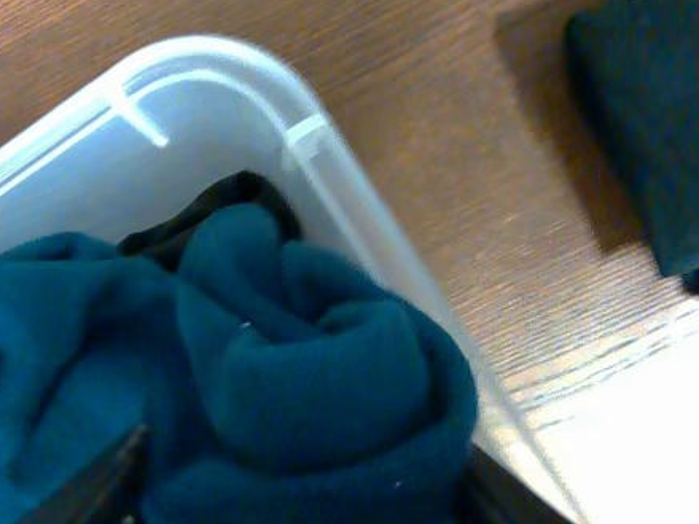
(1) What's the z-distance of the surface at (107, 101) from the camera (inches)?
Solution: It's about 9.0 in away.
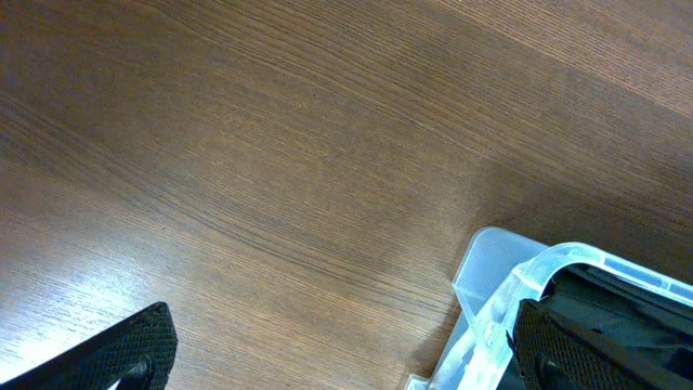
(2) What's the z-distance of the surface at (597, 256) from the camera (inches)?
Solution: It's about 7.8 in away.
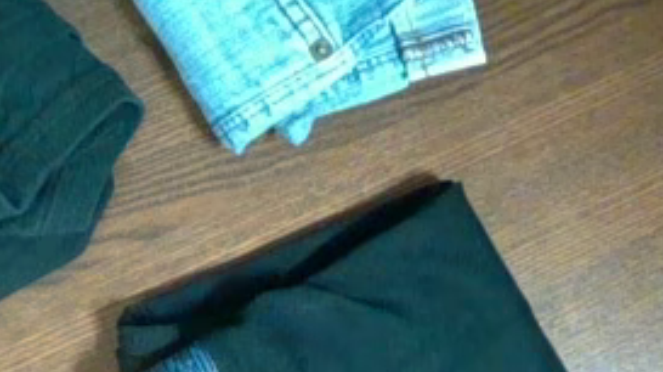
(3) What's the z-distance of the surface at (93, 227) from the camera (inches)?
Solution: It's about 13.5 in away.
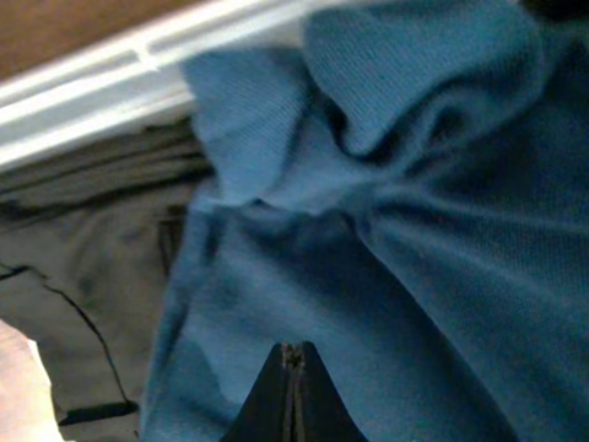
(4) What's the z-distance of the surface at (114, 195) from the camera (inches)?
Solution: It's about 7.3 in away.
